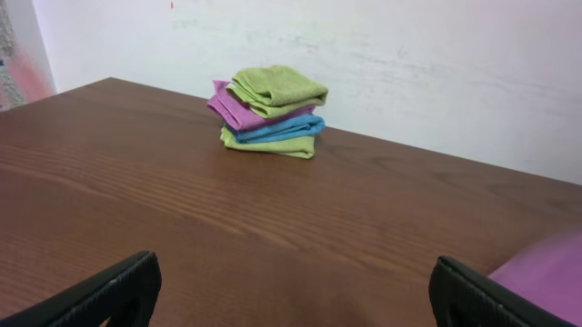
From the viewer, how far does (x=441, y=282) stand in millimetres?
89

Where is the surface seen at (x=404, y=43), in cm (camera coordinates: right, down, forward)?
(20.7, -22.8, 55.4)

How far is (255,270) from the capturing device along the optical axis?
294 millimetres

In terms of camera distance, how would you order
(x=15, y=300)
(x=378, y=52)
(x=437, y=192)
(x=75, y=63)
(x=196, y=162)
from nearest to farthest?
(x=15, y=300) → (x=196, y=162) → (x=437, y=192) → (x=378, y=52) → (x=75, y=63)

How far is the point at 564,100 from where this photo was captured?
1.762ft

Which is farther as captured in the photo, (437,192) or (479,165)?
(479,165)

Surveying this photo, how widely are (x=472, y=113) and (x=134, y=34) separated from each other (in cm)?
74.5

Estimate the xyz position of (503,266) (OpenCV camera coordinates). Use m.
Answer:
(0.248, 0.122, 0.347)

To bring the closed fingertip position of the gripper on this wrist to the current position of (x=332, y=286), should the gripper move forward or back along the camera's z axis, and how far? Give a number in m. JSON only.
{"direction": "forward", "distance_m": 0.196}

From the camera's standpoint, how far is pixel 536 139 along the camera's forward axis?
1.888ft

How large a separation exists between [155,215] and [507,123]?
2.099 feet

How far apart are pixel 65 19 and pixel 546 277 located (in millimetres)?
1012

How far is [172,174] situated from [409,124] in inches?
18.52

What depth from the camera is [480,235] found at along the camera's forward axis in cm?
39.4

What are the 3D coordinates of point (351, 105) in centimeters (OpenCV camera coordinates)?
(12.1, -12.3, 62.6)

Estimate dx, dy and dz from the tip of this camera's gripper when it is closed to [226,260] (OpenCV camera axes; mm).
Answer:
(-67, 64, 203)

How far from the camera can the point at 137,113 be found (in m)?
0.55

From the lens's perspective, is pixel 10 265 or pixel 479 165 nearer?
pixel 10 265

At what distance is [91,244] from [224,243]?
128 mm

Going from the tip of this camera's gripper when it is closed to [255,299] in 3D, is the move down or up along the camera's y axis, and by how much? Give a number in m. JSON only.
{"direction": "down", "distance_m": 0.089}

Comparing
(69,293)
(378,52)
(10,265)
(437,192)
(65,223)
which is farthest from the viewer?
(378,52)

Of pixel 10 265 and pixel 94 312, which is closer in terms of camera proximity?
pixel 94 312

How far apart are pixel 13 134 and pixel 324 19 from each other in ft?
1.78

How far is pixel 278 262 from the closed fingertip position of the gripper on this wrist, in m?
0.22

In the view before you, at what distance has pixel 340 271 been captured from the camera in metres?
0.31

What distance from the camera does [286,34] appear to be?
0.59 meters

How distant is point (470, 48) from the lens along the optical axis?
1.752ft
